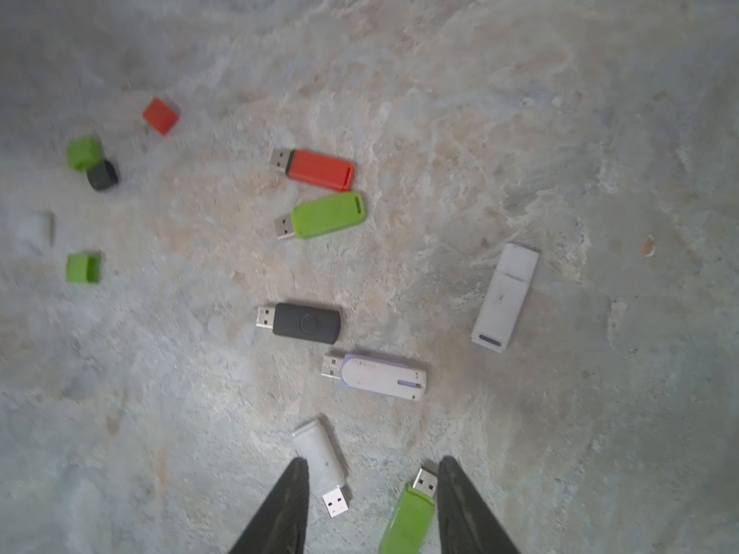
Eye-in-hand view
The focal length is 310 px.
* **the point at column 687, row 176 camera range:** 7.1 inches
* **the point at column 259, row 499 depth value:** 7.4 inches
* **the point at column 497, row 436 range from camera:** 6.9 inches
